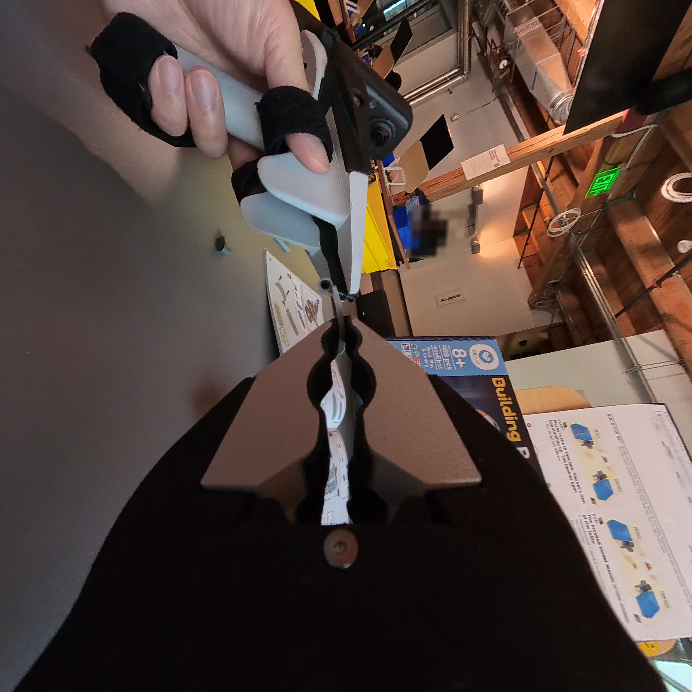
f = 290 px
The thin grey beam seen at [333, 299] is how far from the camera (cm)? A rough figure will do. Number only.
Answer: 16
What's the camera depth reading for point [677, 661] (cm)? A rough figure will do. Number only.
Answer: 291
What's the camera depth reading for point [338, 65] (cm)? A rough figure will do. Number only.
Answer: 15
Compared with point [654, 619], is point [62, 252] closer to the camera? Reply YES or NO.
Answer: YES
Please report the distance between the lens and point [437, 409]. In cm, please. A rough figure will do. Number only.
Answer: 8
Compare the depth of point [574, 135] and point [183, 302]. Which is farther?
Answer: point [574, 135]
